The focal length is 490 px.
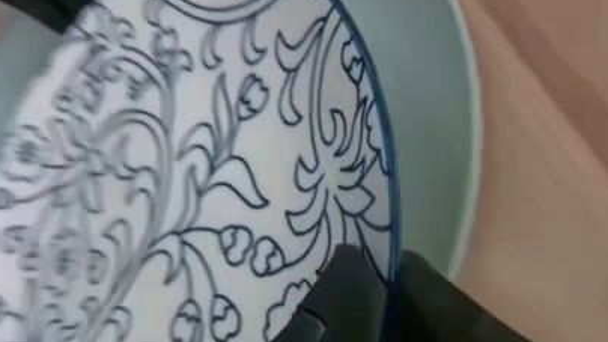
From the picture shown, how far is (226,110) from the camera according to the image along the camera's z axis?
0.184m

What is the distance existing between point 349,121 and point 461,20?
5.0cm

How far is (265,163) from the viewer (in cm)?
17.0

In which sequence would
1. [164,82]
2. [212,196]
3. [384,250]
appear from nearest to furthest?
[384,250] → [212,196] → [164,82]

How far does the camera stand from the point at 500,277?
134mm

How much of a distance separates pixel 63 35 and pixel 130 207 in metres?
0.103

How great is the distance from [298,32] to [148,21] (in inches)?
2.88

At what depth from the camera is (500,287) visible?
133 mm

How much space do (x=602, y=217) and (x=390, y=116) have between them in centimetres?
7.0

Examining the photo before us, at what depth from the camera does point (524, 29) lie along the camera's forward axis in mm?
153

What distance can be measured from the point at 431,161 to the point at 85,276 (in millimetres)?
141

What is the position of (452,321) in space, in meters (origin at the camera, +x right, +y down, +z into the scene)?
(0.022, 0.022, 0.070)

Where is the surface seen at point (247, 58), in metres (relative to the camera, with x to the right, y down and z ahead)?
(-0.020, -0.041, 0.182)

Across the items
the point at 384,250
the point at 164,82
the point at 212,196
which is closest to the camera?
the point at 384,250

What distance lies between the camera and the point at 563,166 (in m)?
0.135

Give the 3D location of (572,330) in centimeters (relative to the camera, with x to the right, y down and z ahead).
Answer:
(7.1, 4.2, 12.2)

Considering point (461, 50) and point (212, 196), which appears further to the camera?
point (212, 196)

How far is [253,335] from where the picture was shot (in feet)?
0.504

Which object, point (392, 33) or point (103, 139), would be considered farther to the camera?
point (103, 139)

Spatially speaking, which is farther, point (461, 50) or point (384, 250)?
point (461, 50)

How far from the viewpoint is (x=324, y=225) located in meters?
0.149

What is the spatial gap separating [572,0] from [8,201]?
23.8cm

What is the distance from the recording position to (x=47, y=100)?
231mm
